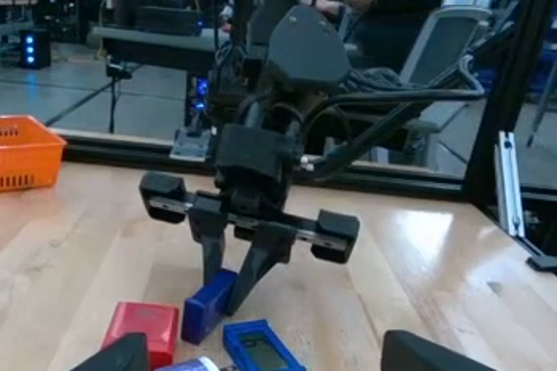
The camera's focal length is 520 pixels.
**To get my fingers lined up with the red block located at x=139, y=317, which way and how far do I move sideways?**
Left: 6.4 centimeters.

**Approach-axis distance from fingertips to the red block located at x=139, y=317, please.**
22.5 centimeters.

